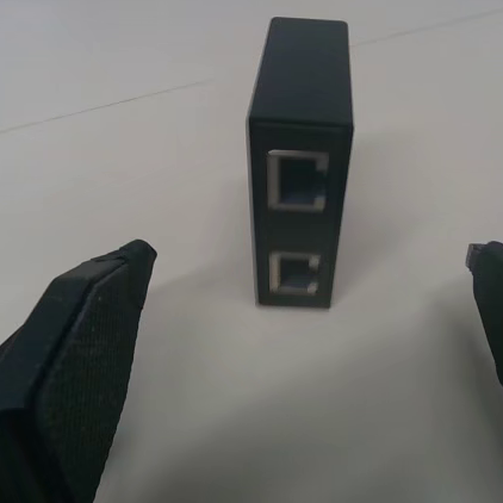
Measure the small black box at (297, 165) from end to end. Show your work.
Real span ≈ 7.1 cm
Opposite edges: (291, 306), (305, 19)
Span in pixels = √((305 - 291)² + (306 - 19)²) = 287 px
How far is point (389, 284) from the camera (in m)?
0.12
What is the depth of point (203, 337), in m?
0.11
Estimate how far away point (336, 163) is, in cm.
8.9
